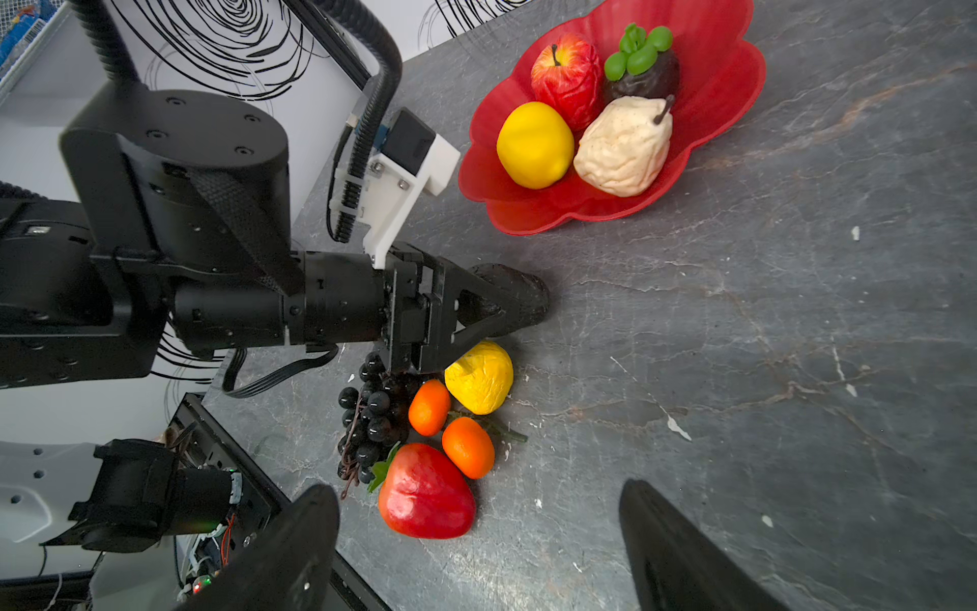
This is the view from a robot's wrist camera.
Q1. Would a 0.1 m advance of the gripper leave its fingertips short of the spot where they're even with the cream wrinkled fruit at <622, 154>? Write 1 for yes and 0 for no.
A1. 1

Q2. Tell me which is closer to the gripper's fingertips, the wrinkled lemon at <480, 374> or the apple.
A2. The wrinkled lemon.

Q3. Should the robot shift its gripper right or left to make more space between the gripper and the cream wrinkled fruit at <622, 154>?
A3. Left.

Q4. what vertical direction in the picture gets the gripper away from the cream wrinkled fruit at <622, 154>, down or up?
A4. Down.

